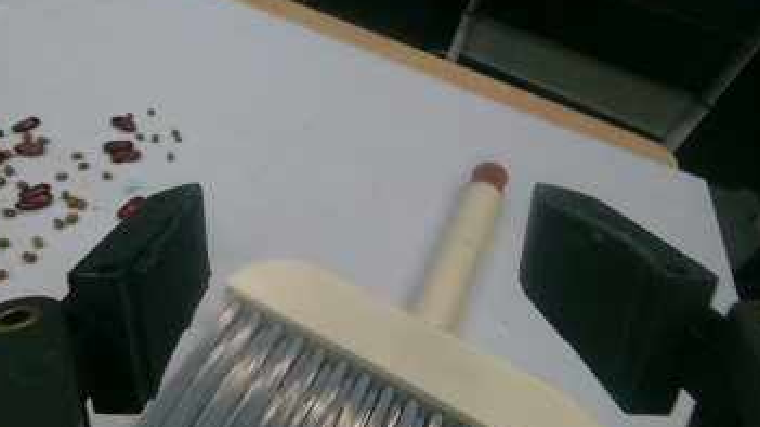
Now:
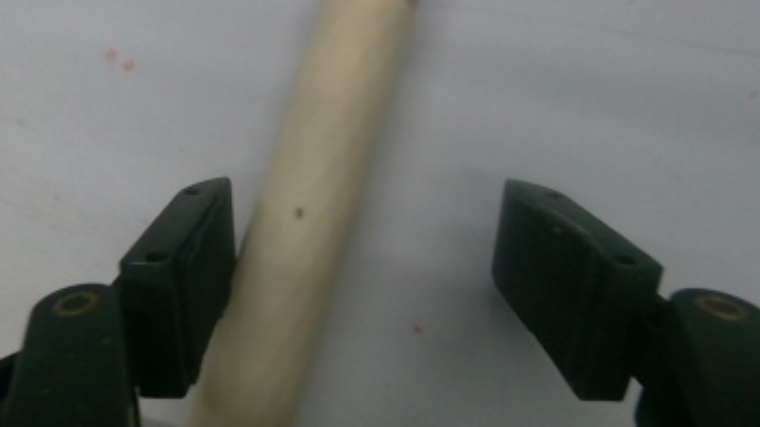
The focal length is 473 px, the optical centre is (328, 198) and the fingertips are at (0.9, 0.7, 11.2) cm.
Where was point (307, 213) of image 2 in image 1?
[470, 243]
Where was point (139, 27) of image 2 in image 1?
[386, 182]
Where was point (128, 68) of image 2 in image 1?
[380, 194]
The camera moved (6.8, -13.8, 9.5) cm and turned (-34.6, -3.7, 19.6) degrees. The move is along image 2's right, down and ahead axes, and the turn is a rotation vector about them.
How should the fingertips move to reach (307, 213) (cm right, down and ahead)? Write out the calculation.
In image 1: (470, 243)
Lens distortion: small
Corrected for the turn = (470, 243) rotated by (34.6, 3.7, -19.6) degrees = (485, -135)
Shift in y = -135 − 213 = -348 px
Pixels from centre = -135 − 198 = -333 px
Depth = (focal length × move down − pixels from centre × move ahead) ÷ shift = (473 × (-13.8) − (-333) × 9.5) ÷ (-348) = (-6527.4 − (-3163.5)) ÷ (-348) = -3363.9 ÷ (-348) = 9.7 cm
Right of the camera = (x − centre x) × depth ÷ focal length = (307 − 328) × 9.7 ÷ 473 = -0.4 cm
Down from the camera = (y − centre y) × depth ÷ focal length = (213 − 198) × 9.7 ÷ 473 = 0.3 cm
From the fingertips = (right, down, depth) − fingertips = (-0.4, 0.3, 9.7) − (0.9, 0.7, 11.2) = (-1.3, -0.4, -1.5) cm
Would closing now pinch that exact spot? yes
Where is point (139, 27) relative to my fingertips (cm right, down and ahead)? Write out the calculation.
In image 1: (386, 182)
Lens distortion: small
Corrected for the turn = (386, 182) rotated by (34.6, 3.7, -19.6) degrees = (367, -181)
Shift in x = 367 − 139 = 228 px
Pixels from centre = 367 − 328 = 39 px
Depth = (focal length × move right − pixels from centre × move ahead) ÷ shift = (473 × 6.8 − 39 × 9.5) ÷ 228 = (3216.4 − 370.5) ÷ 228 = 2845.9 ÷ 228 = 12.5 cm
Right of the camera = (x − centre x) × depth ÷ focal length = (139 − 328) × 12.5 ÷ 473 = -5.0 cm
Down from the camera = (y − centre y) × depth ÷ focal length = (27 − 198) × 12.5 ÷ 473 = -4.5 cm
From the fingertips = (right, down, depth) − fingertips = (-5.0, -4.5, 12.5) − (0.9, 0.7, 11.2) = (-5.9, -5.2, 1.3) cm
Would closing now pinch that exact spot? no
